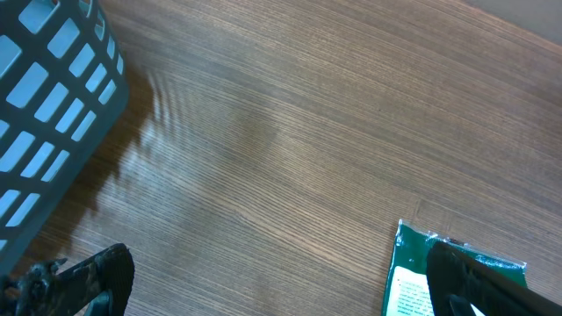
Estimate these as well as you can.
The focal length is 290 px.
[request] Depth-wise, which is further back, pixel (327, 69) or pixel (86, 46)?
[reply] pixel (327, 69)
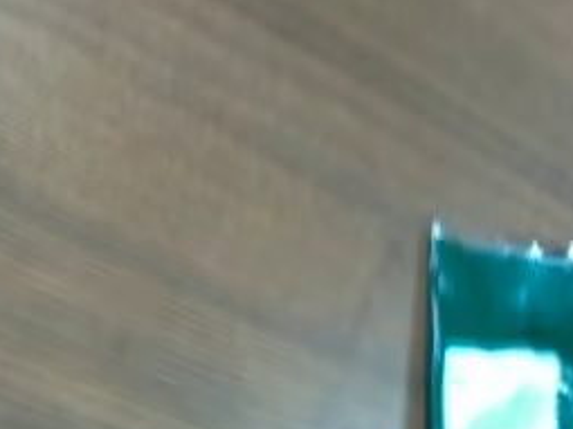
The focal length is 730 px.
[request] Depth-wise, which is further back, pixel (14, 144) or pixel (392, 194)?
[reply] pixel (392, 194)
